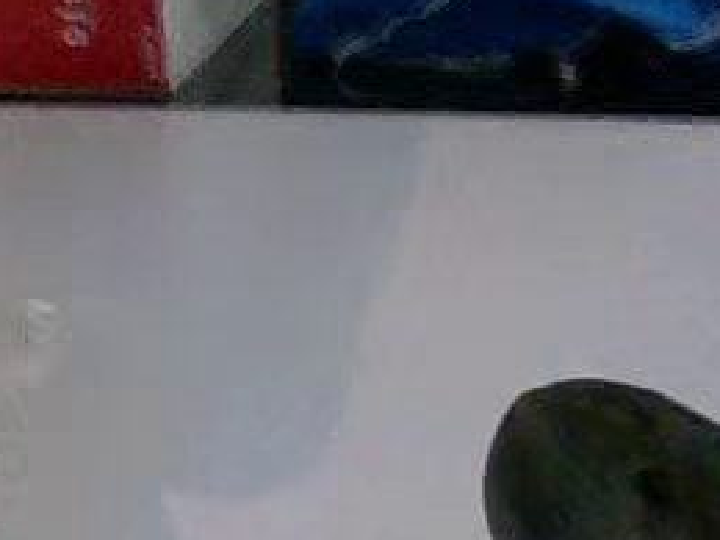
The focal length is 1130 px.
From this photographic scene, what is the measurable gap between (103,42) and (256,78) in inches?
4.52

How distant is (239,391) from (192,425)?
1.01 inches

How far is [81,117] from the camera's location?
683mm

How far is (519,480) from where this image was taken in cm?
10.3

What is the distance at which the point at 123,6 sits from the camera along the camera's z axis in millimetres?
737

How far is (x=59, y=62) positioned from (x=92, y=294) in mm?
337

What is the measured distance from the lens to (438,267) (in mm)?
489

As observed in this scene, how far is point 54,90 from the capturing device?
2.494 feet

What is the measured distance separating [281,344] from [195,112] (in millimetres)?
301

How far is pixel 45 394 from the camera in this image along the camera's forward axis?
39.2 centimetres

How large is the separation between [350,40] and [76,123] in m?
0.21

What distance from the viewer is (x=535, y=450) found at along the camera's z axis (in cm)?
10.0

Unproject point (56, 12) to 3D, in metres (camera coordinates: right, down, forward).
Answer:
(-0.203, -0.174, 0.741)

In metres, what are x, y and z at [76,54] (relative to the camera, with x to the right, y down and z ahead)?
(-0.192, -0.147, 0.751)

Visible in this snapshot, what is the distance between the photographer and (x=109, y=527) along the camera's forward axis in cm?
32.5

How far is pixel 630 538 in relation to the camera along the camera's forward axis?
0.09 metres

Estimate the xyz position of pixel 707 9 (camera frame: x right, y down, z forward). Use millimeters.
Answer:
(202, -154, 724)
